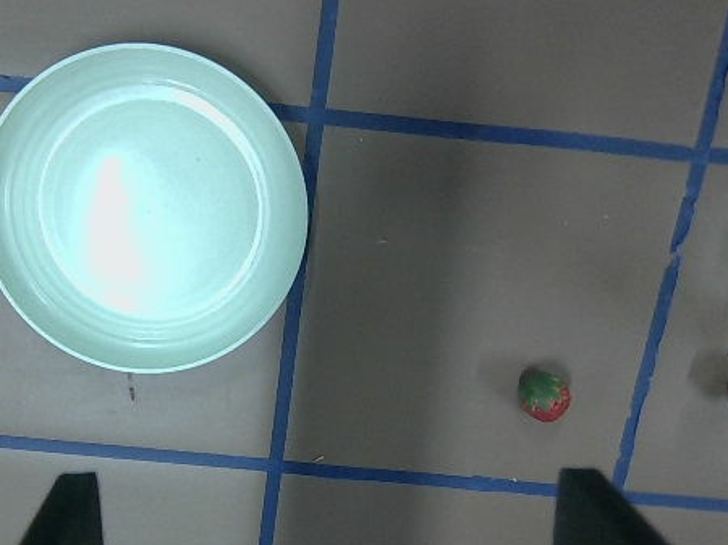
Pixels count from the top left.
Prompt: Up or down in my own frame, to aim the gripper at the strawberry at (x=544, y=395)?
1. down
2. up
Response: 1

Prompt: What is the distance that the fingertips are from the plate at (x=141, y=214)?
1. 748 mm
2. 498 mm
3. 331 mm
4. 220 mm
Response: 3

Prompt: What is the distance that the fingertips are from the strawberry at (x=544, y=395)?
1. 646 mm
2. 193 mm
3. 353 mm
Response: 3

